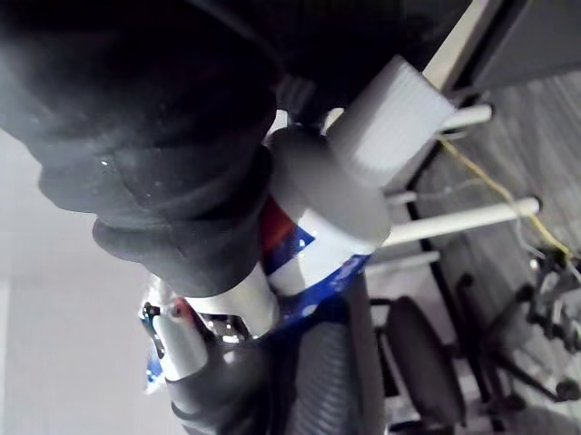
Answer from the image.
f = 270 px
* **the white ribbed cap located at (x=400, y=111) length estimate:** 4 centimeters.
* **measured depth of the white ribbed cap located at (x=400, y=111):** 8 centimeters.
